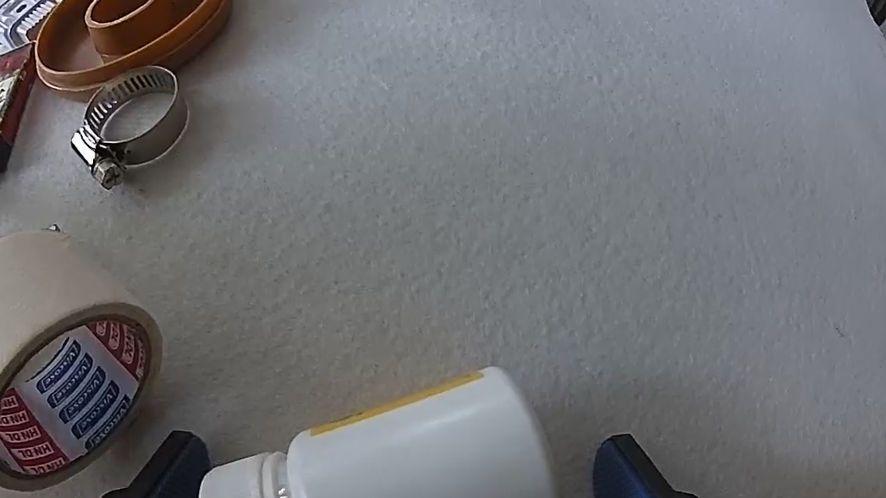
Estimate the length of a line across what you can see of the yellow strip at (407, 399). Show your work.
True size ≈ 3.4 cm
Edges: (310, 434), (481, 373)
Apparent size = √((481 - 310)² + (434 - 373)²) = 182 px
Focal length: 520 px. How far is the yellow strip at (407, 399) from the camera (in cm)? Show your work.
Distance from the camera = focal length · true size / apparent size = 520 · 3.4 / 182 = 9.7 cm
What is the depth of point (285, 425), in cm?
11.9
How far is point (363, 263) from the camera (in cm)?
13.5
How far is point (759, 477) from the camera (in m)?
0.11
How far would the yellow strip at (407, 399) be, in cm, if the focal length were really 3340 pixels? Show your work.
Distance from the camera = focal length · true size / apparent size = 3340 · 3.4 / 182 = 62.4 cm
